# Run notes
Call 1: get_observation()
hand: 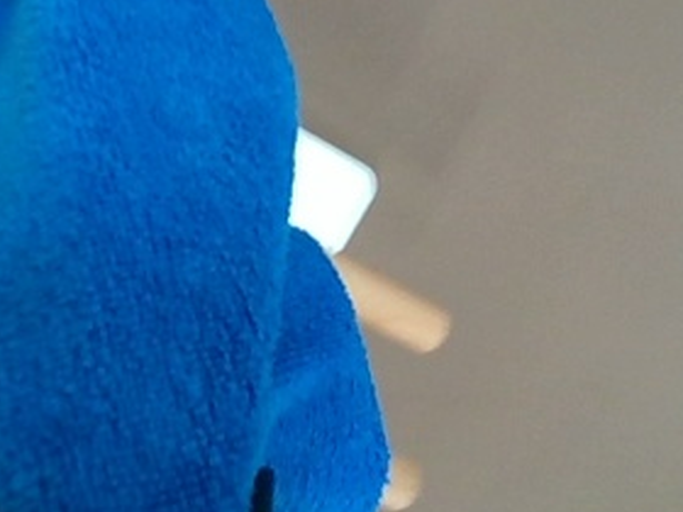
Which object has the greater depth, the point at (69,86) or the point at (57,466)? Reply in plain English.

Given the point at (69,86) and the point at (57,466), the farther one from the lens is the point at (69,86).

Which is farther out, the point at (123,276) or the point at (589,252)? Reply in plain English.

Between the point at (123,276) and the point at (589,252), the greater distance from the camera belongs to the point at (589,252).

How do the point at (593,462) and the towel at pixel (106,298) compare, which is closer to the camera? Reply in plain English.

Depth-wise, of the point at (593,462) and the towel at pixel (106,298), the nearer is the towel at pixel (106,298).

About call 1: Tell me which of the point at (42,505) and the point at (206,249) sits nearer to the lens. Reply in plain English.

Out of the point at (42,505) and the point at (206,249), closest to the camera is the point at (42,505).

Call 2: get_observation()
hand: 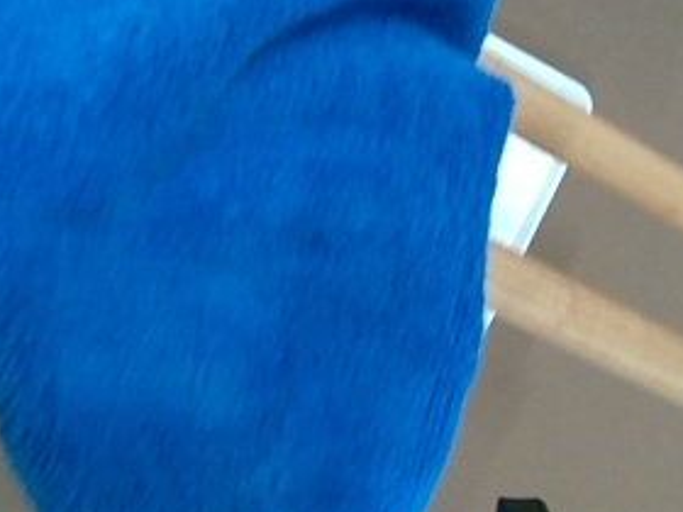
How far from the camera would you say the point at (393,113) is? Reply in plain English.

The z-distance from the camera to the point at (393,113) is 152 millimeters.

